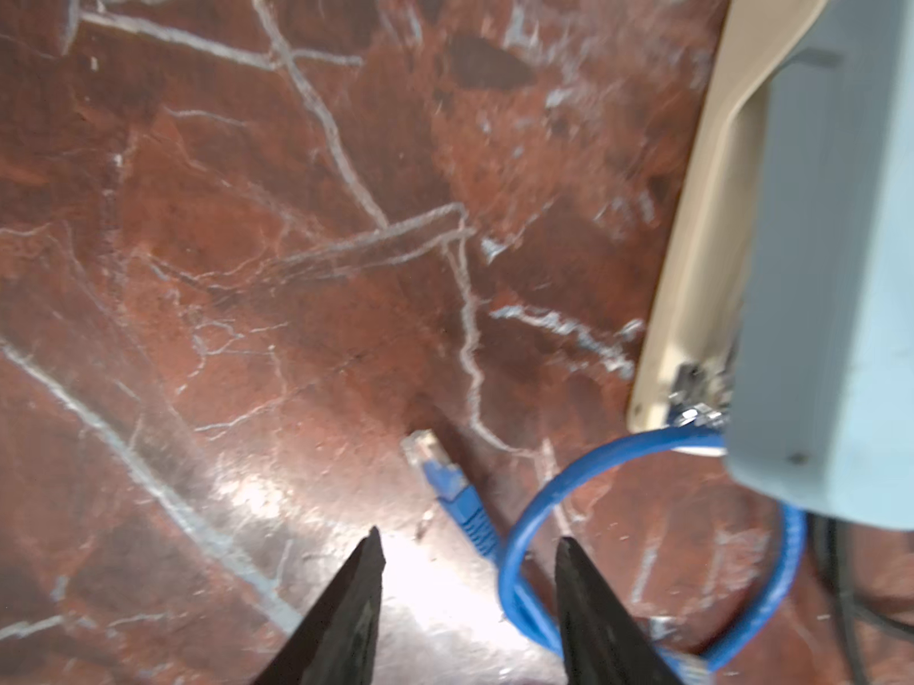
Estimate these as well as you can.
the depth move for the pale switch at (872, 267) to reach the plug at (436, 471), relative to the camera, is farther
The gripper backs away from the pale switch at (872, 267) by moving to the left.
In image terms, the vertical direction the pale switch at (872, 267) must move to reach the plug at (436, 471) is down.
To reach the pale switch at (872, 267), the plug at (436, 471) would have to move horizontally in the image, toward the right.
